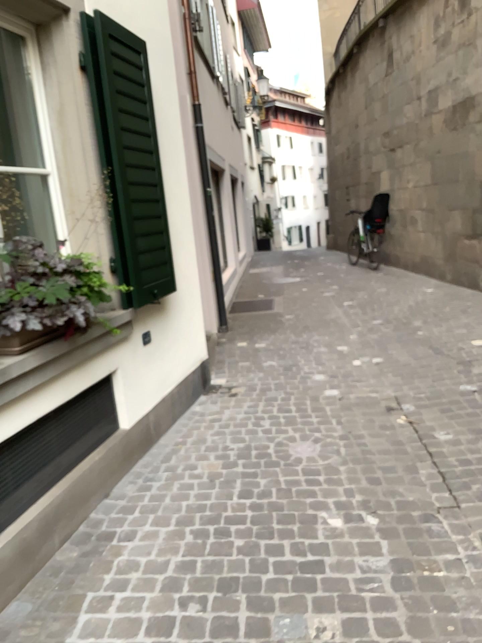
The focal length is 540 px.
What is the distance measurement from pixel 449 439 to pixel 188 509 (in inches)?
62.8

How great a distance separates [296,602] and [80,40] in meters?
2.76

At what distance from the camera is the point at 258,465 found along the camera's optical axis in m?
3.02

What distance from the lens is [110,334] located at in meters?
2.83

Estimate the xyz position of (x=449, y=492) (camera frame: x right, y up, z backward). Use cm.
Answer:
(102, -85, -267)

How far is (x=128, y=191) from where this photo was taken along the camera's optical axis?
2969 millimetres

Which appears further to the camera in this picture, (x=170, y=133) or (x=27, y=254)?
(x=170, y=133)

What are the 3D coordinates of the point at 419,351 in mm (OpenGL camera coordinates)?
(1589, -287, -4855)

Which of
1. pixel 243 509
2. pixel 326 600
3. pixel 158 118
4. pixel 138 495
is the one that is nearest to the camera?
pixel 326 600

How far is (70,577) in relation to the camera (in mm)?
2189

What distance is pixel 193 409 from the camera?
389 cm

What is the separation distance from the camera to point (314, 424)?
3.52 m

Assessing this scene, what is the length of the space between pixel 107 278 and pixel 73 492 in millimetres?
1069

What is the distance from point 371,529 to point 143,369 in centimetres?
162

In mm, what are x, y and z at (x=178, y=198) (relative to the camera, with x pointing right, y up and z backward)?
(-461, 876, -3916)

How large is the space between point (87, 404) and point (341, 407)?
180 cm

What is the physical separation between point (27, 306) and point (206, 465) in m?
1.41

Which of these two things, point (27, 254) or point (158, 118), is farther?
point (158, 118)

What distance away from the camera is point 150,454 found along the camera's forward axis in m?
3.20

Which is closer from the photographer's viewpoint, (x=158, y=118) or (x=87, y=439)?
(x=87, y=439)

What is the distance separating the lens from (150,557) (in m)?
2.28

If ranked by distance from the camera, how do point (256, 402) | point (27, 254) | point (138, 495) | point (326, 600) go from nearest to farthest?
point (326, 600)
point (27, 254)
point (138, 495)
point (256, 402)

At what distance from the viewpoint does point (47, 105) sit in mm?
2730
